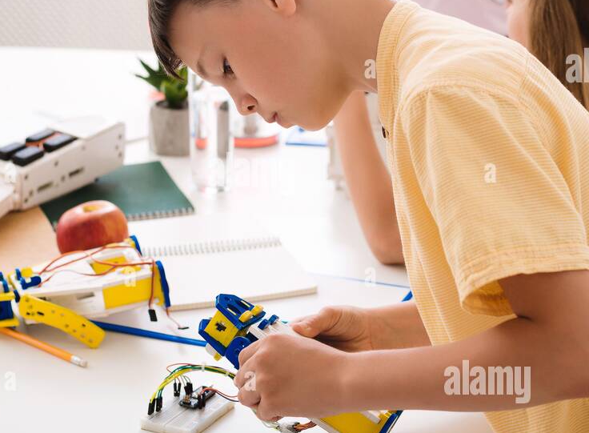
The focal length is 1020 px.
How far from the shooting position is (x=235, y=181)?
1.63m

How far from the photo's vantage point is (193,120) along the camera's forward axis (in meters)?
1.62

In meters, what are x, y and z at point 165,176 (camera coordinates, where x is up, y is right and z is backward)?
(0.06, -0.21, -1.63)

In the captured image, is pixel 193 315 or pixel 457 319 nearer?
pixel 457 319

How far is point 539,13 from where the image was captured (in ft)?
4.43

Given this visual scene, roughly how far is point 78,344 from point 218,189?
527 mm

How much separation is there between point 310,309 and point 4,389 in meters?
0.37

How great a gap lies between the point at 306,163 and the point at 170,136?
0.77 ft

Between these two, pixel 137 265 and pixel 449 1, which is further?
pixel 449 1

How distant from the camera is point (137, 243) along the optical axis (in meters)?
1.22

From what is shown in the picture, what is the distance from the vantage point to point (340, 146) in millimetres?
1441

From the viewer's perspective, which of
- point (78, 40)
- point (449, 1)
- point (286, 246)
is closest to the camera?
point (286, 246)

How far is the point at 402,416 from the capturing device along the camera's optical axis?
1.00m

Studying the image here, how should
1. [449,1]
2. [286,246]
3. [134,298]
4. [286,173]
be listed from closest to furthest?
[134,298]
[286,246]
[286,173]
[449,1]

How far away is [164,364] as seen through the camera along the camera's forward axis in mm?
1073

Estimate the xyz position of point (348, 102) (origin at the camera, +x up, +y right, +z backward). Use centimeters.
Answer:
(16, 7, -142)

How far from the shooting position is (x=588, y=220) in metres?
0.88

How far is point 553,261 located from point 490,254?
4 centimetres

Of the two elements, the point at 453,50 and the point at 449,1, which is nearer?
the point at 453,50

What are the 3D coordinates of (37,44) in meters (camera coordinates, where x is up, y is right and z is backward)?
(0.62, -0.93, -3.65)

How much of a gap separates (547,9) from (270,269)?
1.63 ft

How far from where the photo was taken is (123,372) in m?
1.05

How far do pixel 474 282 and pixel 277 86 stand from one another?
1.06ft
